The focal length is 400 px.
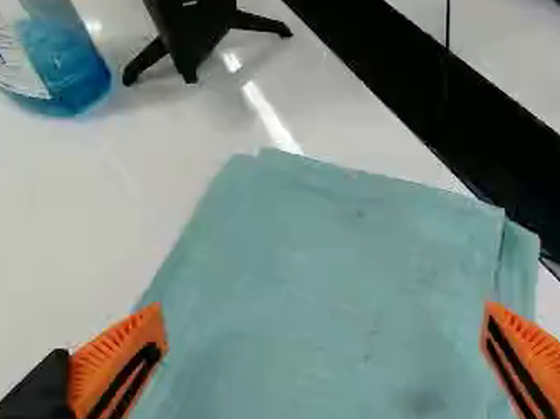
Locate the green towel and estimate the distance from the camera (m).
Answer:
(304, 359), 0.193 m

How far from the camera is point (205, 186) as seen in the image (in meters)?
0.283

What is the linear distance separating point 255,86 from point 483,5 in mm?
244

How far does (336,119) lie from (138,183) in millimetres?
153

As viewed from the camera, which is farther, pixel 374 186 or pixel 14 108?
pixel 14 108

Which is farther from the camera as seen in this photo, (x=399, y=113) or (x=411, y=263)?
(x=399, y=113)

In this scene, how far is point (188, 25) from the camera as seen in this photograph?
0.265 metres

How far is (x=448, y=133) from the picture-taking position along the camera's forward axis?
34.1 cm

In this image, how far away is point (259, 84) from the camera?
0.343 metres

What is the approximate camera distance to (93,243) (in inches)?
10.39

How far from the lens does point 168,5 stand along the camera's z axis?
247 mm

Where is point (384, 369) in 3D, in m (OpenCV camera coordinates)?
(0.050, 0.077, 0.184)

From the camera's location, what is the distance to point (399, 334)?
0.192 m

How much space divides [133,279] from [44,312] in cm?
5.0

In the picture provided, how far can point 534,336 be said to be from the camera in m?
0.135

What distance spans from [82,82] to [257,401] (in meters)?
0.269

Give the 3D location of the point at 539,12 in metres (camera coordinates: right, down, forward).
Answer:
(0.252, -0.192, 0.371)

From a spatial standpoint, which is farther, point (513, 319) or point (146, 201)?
point (146, 201)
